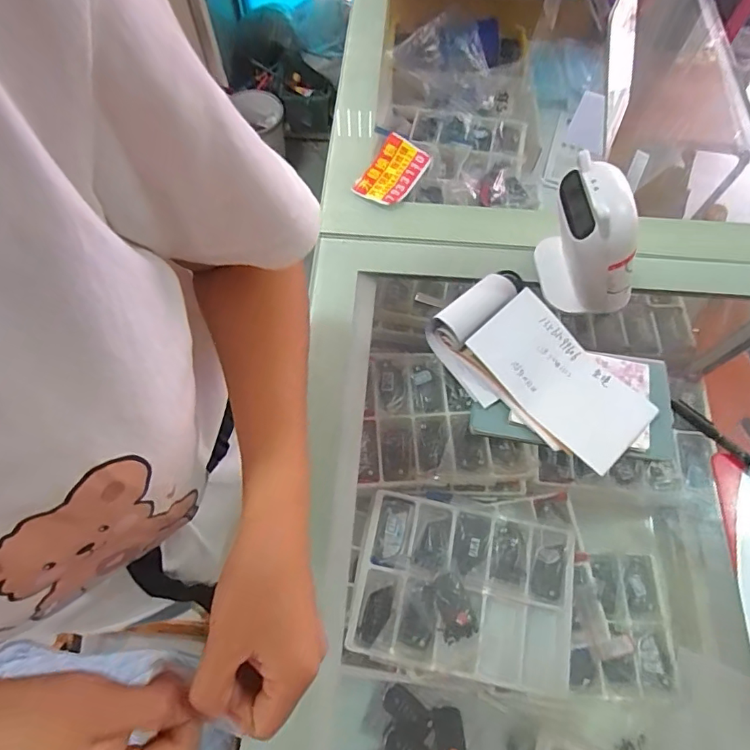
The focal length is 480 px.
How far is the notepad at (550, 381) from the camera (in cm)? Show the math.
Opposite edges: (490, 318), (630, 447)
Real span ≈ 17.2 cm
Span in pixels = √((630 − 490)² + (447 − 318)²) = 190 px
Depth = focal length × real span / span in pixels = 480 × 17.2 / 190 = 43.5 cm
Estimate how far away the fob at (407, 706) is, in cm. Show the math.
Opposite edges: (387, 689), (429, 728)
Real span ≈ 7.2 cm
Span in pixels = √((429 − 387)² + (728 − 689)²) = 57 px
Depth = focal length × real span / span in pixels = 480 × 7.2 / 57 = 60.6 cm
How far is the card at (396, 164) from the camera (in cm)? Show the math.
Opposite edges: (411, 142), (370, 201)
Real span ≈ 8.6 cm
Span in pixels = √((411 − 370)² + (201 − 142)²) = 72 px
Depth = focal length × real span / span in pixels = 480 × 8.6 / 72 = 57.3 cm
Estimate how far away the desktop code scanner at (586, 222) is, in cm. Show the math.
Opposite edges: (585, 150), (565, 313)
Real span ≈ 15.7 cm
Span in pixels = √((585 − 565)² + (313 − 150)²) = 164 px
Depth = focal length × real span / span in pixels = 480 × 15.7 / 164 = 46.0 cm
